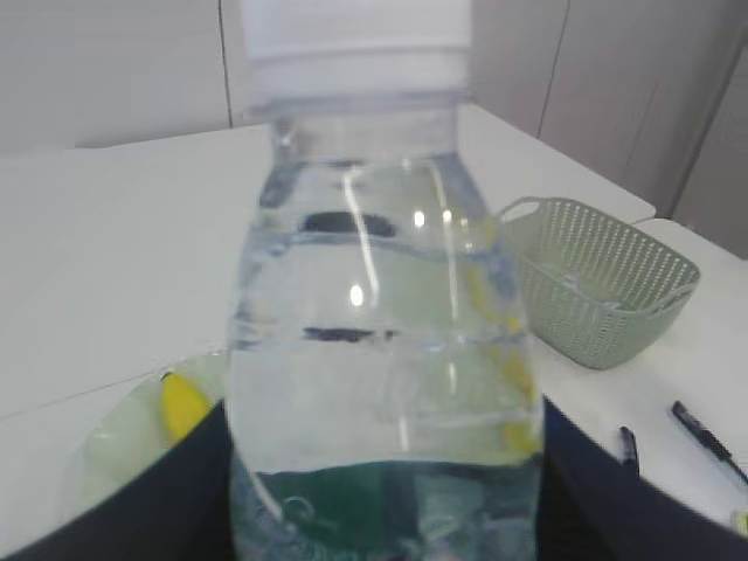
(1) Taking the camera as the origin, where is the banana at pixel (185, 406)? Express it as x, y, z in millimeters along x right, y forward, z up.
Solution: (-162, 493, -123)
